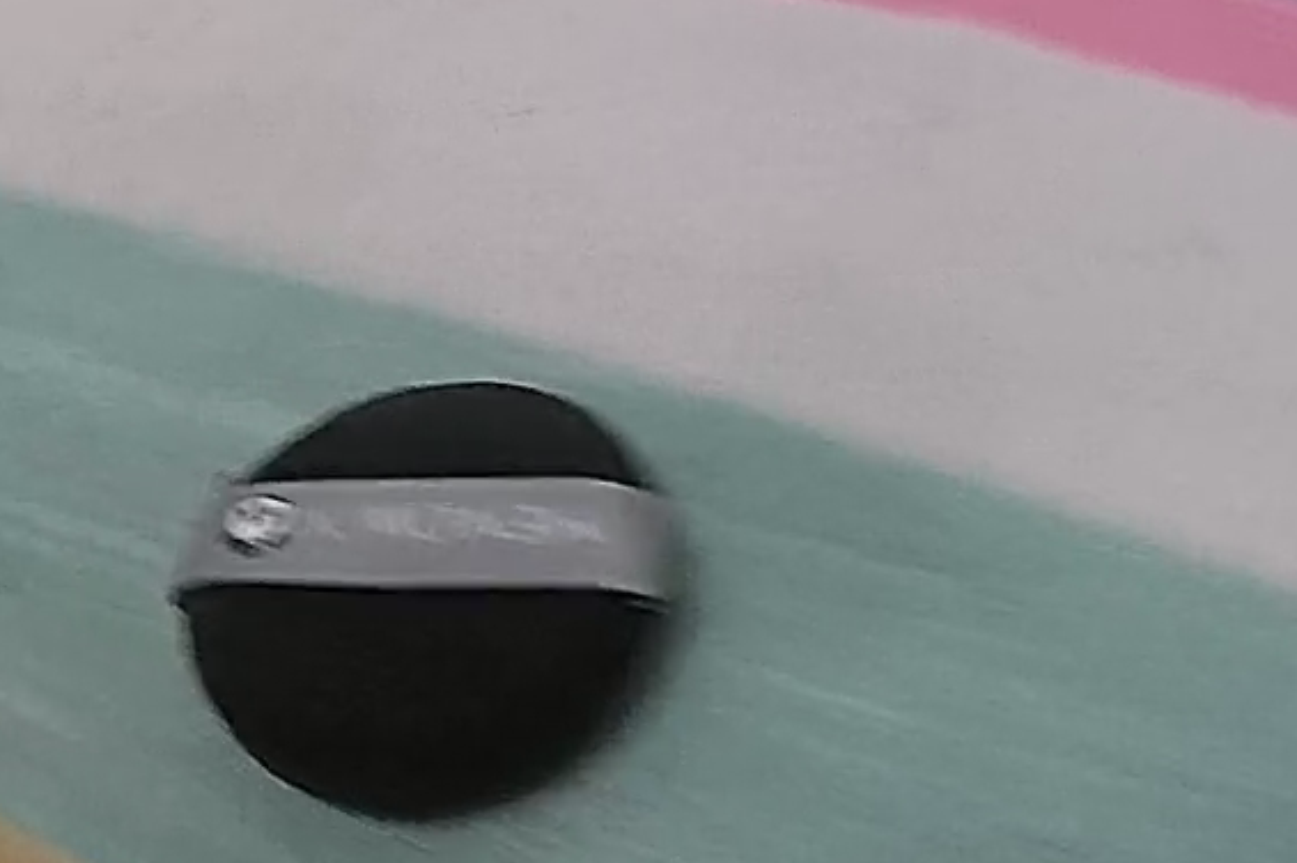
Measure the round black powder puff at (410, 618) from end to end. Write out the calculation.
Actual span ≈ 5.3 cm
Edge pixels: (231, 731), (647, 470)
Span in pixels = √((647 − 231)² + (731 − 470)²) = 491 px
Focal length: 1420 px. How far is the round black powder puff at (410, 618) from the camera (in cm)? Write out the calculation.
Depth = focal length × actual span / span in pixels = 1420 × 5.3 / 491 = 15.3 cm
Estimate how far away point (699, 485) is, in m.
0.165
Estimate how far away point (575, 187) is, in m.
0.193
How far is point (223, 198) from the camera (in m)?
0.197
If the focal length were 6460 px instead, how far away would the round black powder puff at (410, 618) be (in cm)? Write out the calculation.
Depth = focal length × actual span / span in pixels = 6460 × 5.3 / 491 = 69.7 cm
